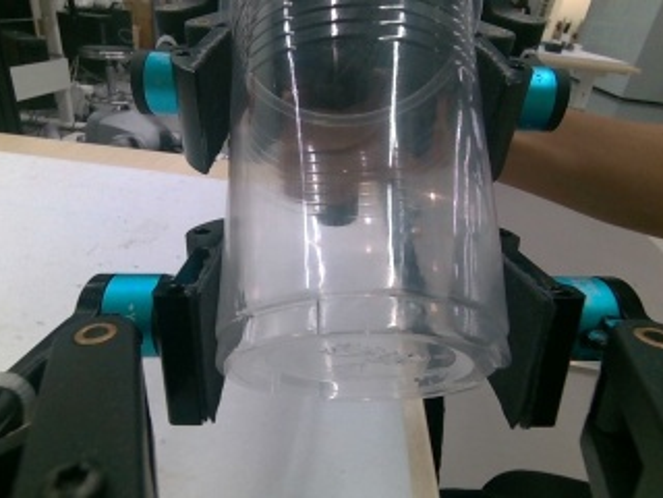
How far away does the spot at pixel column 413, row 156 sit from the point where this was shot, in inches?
The camera is 3.3 inches from the spot at pixel column 413, row 156.
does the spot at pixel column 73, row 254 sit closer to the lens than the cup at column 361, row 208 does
Nope.
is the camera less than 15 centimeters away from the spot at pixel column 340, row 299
Yep.
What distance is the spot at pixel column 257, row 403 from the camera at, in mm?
Its depth is about 244 millimeters.
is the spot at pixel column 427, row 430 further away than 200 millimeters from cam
Yep.
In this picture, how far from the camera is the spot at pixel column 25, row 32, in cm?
Looks like 240.1 centimeters.
